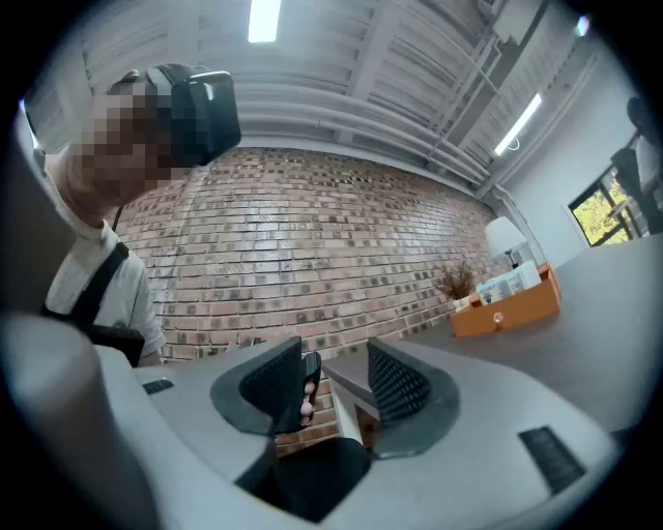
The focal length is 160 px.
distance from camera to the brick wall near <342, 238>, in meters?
Its depth is about 0.827m.

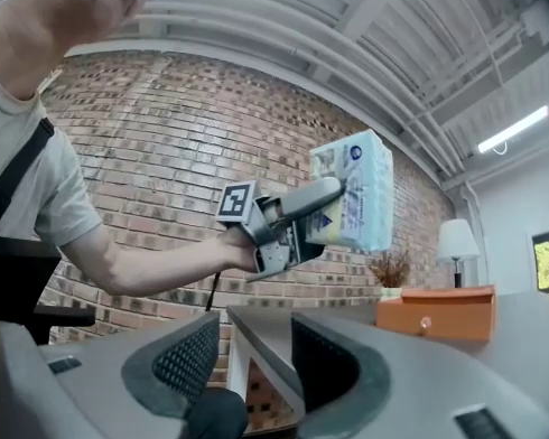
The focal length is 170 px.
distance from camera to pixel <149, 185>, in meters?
Its depth is about 0.547m.

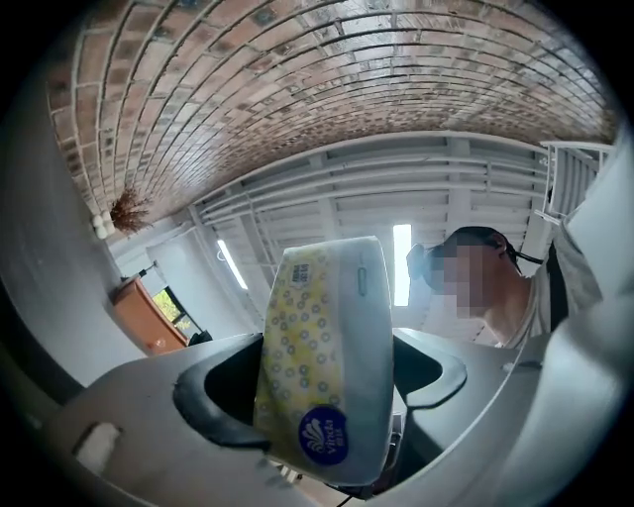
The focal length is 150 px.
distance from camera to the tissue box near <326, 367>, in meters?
Its depth is about 0.076m.

